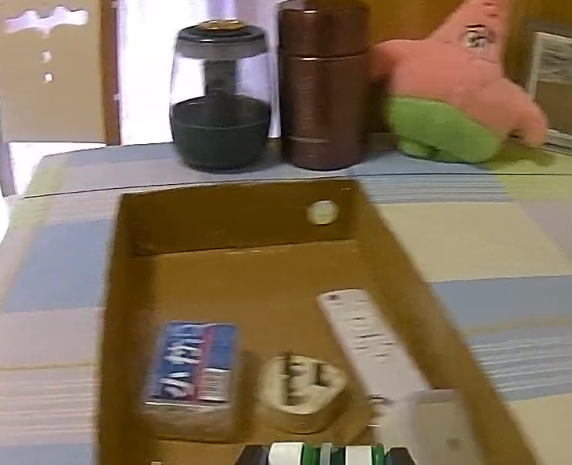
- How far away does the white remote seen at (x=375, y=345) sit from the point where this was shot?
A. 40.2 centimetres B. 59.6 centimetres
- A
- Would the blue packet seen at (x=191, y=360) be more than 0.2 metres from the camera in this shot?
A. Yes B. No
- A
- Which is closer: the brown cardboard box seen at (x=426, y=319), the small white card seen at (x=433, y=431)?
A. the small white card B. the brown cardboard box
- A
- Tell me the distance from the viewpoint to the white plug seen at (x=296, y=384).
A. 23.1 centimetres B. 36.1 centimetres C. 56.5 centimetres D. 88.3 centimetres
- B
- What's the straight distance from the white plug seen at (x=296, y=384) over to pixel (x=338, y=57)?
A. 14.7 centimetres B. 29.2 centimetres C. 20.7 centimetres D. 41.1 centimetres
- D
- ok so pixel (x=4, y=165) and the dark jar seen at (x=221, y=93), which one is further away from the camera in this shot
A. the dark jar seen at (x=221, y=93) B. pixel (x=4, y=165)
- B
